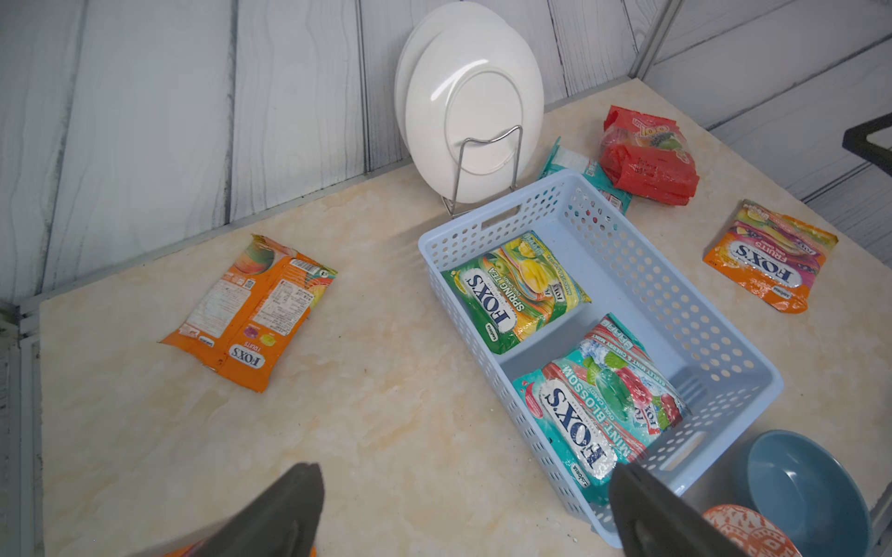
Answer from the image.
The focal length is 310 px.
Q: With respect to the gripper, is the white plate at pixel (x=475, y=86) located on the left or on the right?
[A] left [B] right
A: [B] right
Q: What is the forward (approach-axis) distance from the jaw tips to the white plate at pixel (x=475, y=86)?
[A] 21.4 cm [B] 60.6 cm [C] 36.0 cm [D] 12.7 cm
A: [C] 36.0 cm
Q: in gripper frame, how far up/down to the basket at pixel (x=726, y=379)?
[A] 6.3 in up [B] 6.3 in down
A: [B] 6.3 in down
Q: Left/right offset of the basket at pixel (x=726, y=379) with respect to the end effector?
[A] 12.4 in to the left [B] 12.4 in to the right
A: [B] 12.4 in to the right
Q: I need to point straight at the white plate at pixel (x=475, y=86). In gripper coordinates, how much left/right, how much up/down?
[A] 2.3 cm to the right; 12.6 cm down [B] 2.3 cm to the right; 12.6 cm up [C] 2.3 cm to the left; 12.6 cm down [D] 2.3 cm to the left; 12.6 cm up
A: [B] 2.3 cm to the right; 12.6 cm up
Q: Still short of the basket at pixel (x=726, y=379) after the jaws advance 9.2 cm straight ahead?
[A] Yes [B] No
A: [A] Yes
